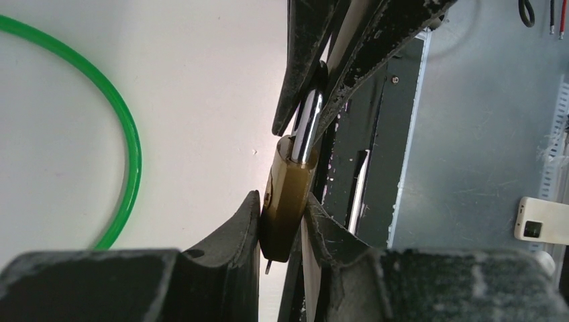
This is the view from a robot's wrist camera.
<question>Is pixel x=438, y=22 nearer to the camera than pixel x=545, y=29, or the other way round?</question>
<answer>pixel x=438, y=22</answer>
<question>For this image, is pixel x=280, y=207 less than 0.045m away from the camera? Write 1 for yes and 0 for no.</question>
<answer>0</answer>
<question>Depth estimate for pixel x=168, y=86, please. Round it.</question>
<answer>0.30m</answer>
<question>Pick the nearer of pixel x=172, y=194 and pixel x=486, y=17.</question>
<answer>pixel x=172, y=194</answer>
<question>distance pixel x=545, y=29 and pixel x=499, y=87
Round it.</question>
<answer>0.15m</answer>
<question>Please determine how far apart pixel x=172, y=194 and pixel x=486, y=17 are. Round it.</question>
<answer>0.54m</answer>
